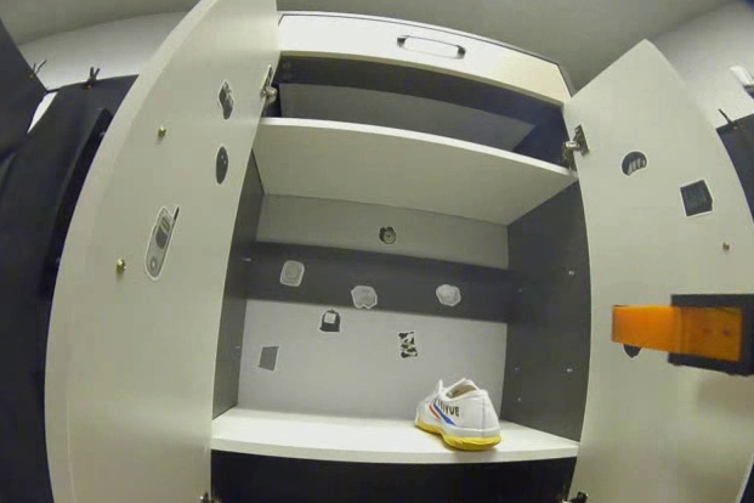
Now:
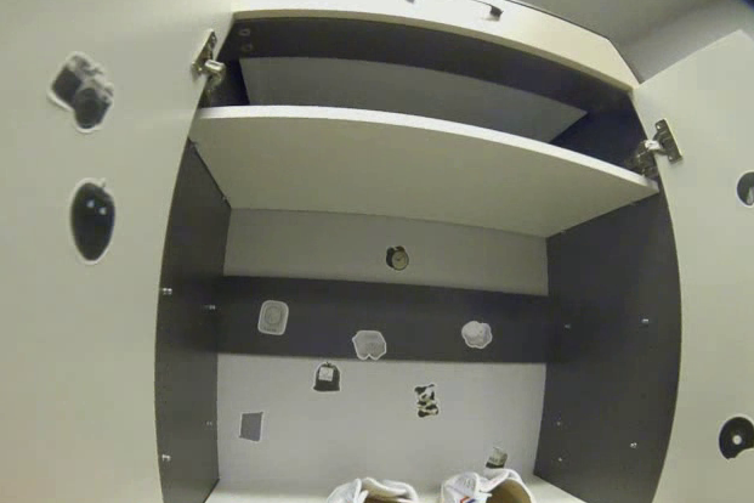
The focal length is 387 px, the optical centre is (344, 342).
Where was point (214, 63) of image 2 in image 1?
[270, 88]
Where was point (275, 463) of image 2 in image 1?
[284, 388]
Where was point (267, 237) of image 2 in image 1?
[291, 216]
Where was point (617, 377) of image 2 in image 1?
[559, 317]
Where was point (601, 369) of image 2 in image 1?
[547, 316]
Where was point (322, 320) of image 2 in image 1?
[329, 277]
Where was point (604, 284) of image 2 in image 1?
[546, 251]
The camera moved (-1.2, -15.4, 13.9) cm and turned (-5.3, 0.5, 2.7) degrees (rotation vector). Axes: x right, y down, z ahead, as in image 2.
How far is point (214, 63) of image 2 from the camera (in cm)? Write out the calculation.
In image 1: (270, 88)
Lens distortion: too large to triangulate
Depth by eye ~ 23.0 cm
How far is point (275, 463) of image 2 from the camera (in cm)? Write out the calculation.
In image 1: (284, 388)
Lens distortion: too large to triangulate
Depth by eye ~ 52.4 cm
